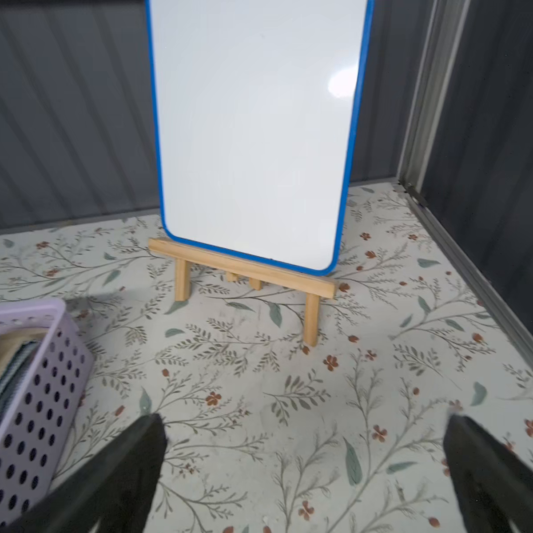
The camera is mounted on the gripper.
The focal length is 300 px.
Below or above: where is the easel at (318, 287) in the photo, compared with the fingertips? Above
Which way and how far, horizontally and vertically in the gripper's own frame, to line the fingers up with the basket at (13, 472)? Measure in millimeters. 226 to the left; 148 down
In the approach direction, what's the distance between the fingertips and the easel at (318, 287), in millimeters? 191
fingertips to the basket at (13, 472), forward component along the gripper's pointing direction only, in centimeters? 7.2
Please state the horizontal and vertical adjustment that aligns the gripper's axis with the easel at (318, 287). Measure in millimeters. 7 to the right; 65 down
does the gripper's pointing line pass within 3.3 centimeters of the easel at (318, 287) No
